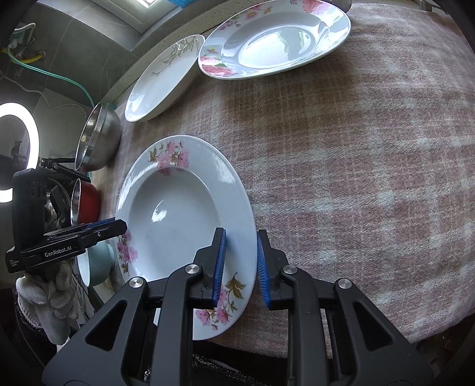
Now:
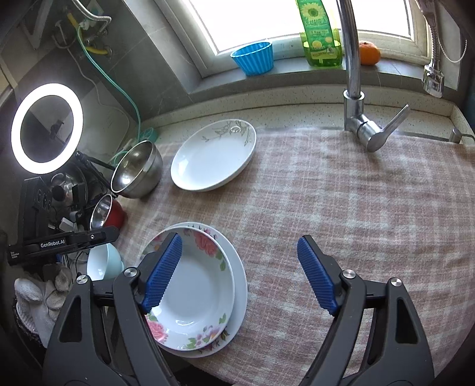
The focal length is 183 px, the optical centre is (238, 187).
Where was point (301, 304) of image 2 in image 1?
[340, 193]
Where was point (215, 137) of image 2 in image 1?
[164, 67]
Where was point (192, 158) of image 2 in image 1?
[146, 94]
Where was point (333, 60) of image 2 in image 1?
out of view
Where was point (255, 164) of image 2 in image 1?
hidden
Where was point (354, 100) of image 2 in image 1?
out of view
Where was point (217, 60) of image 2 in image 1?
[150, 10]
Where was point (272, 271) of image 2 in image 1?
[277, 161]
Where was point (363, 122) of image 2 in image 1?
out of view
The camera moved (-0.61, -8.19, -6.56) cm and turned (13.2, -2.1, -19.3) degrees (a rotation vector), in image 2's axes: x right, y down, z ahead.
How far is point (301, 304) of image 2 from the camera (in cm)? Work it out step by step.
Match in image 1: (340, 193)
Lens distortion: too large to triangulate
Estimated depth ≈ 17.3 cm
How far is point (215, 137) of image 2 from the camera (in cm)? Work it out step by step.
Match in image 1: (164, 67)
Lens distortion: too large to triangulate
Estimated depth ≈ 39.3 cm
